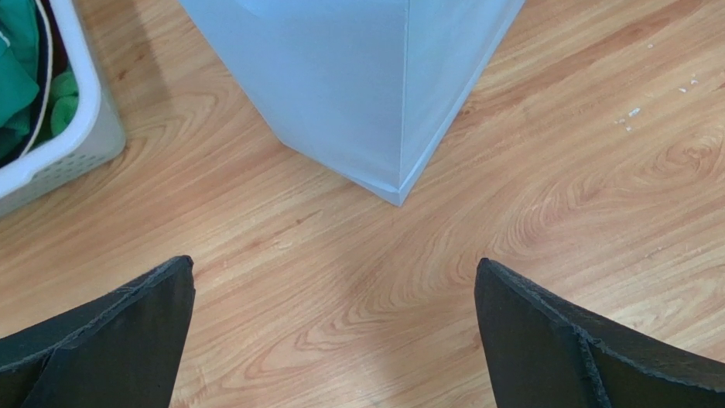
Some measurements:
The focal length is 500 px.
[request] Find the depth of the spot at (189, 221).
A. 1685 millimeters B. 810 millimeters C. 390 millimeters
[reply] C
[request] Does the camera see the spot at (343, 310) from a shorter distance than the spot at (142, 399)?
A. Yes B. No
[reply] B
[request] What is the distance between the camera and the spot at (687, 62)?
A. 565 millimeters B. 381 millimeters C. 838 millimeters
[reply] B
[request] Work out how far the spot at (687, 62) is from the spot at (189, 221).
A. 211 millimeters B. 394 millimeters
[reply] B
